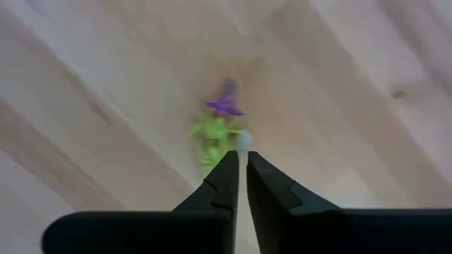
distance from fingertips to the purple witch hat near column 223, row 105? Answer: roughly 5.0 centimetres
